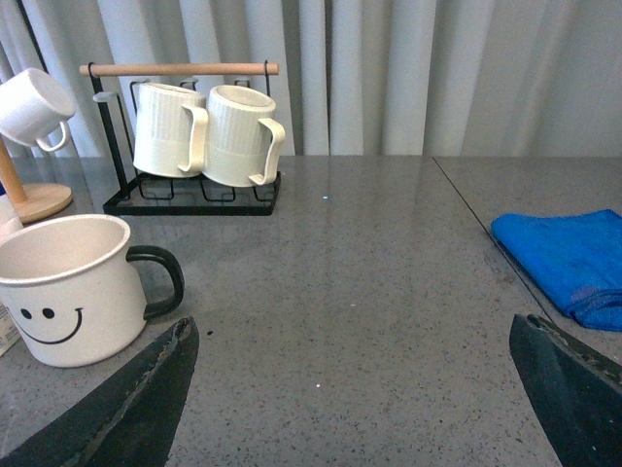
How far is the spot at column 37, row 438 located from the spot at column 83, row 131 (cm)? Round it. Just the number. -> 80
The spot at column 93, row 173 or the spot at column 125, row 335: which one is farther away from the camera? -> spot at column 93, row 173
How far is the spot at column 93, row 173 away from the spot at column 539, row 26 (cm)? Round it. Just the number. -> 80
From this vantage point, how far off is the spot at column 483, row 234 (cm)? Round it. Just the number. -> 46
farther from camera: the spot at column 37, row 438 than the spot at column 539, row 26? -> Nope
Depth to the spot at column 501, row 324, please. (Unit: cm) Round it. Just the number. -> 33
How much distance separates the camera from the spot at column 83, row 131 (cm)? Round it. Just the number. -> 72
